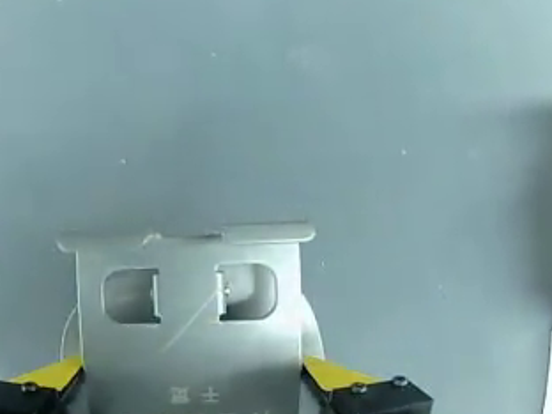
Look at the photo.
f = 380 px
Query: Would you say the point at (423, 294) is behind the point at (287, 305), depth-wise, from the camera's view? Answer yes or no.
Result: yes
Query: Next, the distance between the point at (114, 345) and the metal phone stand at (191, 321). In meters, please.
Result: roughly 0.024 m
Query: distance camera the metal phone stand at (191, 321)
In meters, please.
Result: roughly 0.097 m
